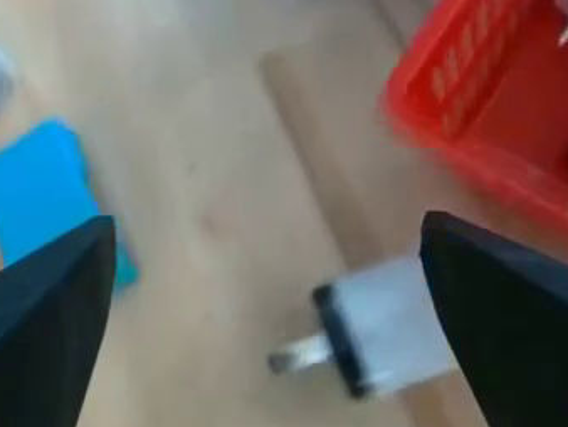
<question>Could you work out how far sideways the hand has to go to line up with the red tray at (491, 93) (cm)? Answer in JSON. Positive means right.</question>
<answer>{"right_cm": 6.7}</answer>
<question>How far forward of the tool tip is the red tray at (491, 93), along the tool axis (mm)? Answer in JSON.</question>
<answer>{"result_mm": 62}</answer>
